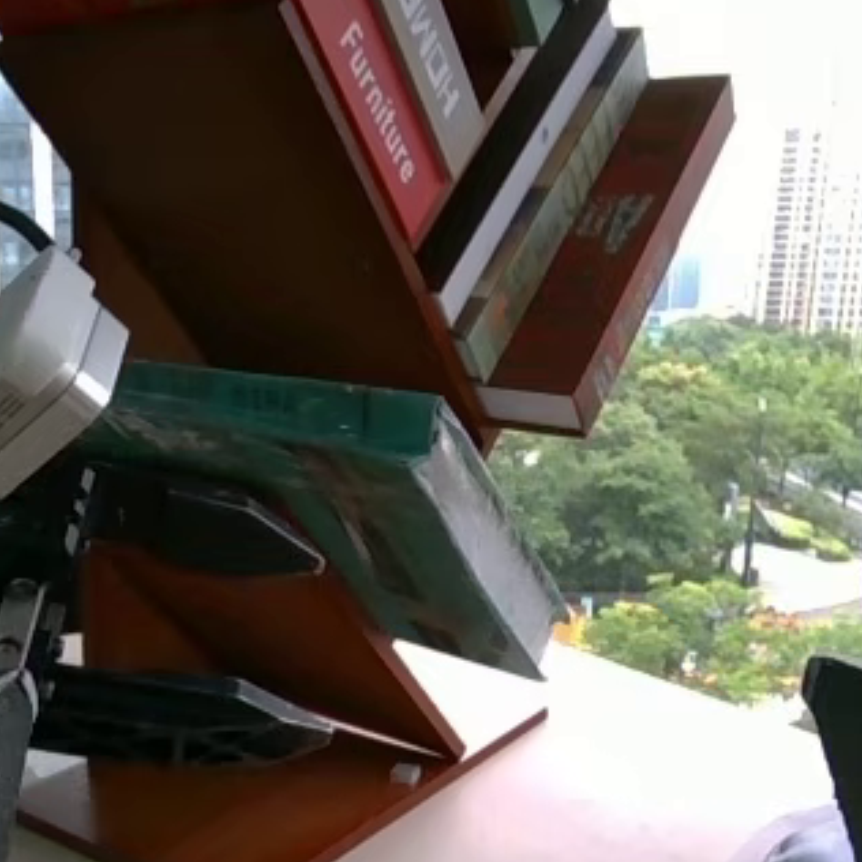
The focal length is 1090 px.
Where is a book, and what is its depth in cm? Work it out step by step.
Location: (557, 369)
Edges: (571, 227), (662, 277)
Span in the image = √((662 - 571)² + (277 - 227)²) = 104 px
Physical span ≈ 4.7 cm
Depth = focal length · physical span / span in the image = 1090 · 4.7 / 104 = 49.3 cm
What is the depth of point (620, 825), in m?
0.491
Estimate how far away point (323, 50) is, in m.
0.350
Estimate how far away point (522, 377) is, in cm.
46.1
